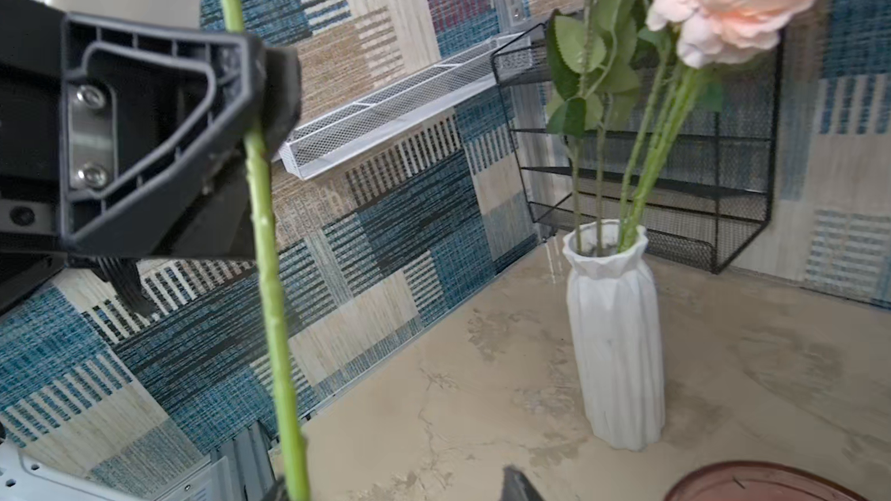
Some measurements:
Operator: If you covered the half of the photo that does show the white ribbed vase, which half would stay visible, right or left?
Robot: Left
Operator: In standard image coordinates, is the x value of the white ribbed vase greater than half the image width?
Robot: Yes
